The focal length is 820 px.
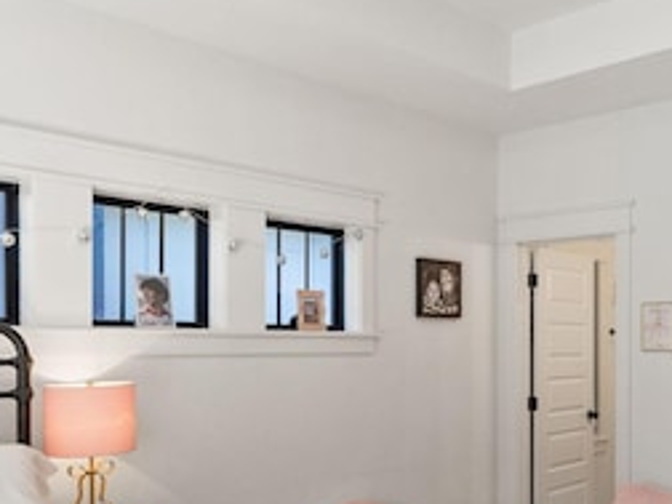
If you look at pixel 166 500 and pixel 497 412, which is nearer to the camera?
pixel 166 500

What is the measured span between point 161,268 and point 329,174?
3.18 ft

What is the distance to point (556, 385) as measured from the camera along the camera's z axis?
16.6 feet

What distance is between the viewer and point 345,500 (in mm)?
4237

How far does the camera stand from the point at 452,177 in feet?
16.1

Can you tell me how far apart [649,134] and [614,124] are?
245mm

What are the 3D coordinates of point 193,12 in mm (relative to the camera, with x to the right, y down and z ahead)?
(-520, -932, 3556)

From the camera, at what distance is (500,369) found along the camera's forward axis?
5.00 metres

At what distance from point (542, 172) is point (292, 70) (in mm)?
1627

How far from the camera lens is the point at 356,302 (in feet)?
14.5

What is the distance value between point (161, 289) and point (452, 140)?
1.97 metres

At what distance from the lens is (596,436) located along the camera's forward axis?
5.41m

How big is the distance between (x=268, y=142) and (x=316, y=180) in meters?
0.30

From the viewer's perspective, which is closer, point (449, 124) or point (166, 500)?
point (166, 500)

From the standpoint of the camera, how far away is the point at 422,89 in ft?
14.1

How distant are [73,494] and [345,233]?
182 centimetres

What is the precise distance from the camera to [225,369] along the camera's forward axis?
3.91 metres

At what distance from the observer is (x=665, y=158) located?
424 centimetres

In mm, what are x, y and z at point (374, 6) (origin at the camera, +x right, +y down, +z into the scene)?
(198, -1046, 3703)

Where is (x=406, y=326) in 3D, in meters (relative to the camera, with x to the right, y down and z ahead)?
(0.41, 0.42, 4.60)

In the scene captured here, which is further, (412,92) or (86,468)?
(412,92)
